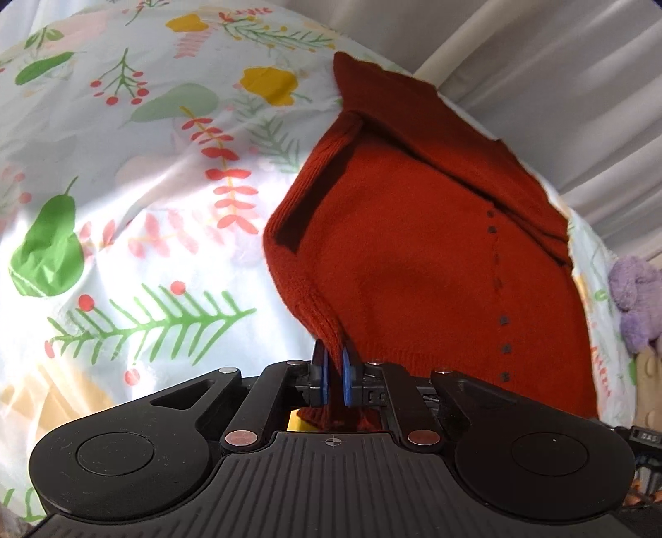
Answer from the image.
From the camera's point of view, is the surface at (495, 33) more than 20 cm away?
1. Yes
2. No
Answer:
1
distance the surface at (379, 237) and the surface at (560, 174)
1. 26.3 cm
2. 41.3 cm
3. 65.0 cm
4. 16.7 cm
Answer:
3
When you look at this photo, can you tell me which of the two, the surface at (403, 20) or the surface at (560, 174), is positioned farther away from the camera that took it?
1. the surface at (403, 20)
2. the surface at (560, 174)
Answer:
2
